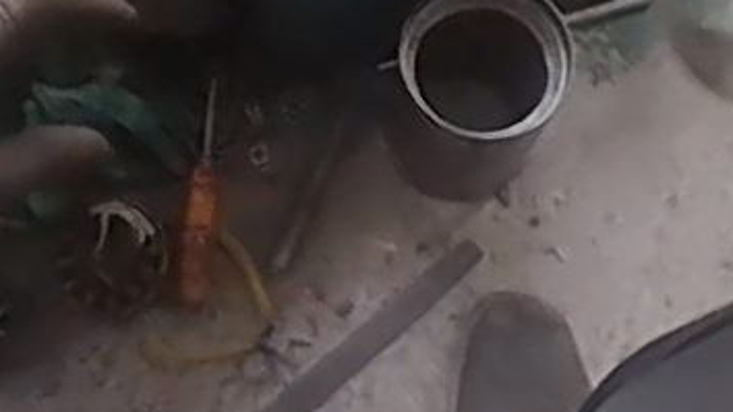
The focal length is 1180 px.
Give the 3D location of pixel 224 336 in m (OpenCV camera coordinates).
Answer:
(-0.109, 0.100, 0.910)

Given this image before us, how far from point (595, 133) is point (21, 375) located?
494 mm

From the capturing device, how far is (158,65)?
88.8 cm

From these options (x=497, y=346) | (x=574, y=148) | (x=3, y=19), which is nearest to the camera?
(x=3, y=19)

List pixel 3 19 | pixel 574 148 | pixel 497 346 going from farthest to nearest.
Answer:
1. pixel 574 148
2. pixel 497 346
3. pixel 3 19

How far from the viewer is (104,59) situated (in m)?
0.87

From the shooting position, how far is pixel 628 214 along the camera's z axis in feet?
3.08

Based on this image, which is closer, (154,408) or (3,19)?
(3,19)

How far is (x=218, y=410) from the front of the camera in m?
0.89

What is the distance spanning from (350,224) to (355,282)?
0.05 meters

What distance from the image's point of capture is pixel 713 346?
0.45 metres

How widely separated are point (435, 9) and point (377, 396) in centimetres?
29.5

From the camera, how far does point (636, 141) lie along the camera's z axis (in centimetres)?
95.6

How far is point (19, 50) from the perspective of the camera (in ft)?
1.55

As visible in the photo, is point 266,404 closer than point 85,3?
No

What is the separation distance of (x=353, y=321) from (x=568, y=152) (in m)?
0.23

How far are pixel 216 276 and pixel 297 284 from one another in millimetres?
63

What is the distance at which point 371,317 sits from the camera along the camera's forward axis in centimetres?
91.3

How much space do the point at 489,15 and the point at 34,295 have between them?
410 millimetres

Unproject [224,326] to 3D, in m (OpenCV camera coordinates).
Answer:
(-0.109, 0.093, 0.911)

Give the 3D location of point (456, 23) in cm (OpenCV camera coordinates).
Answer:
(6.4, -12.9, 82.9)

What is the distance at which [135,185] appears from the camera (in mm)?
927
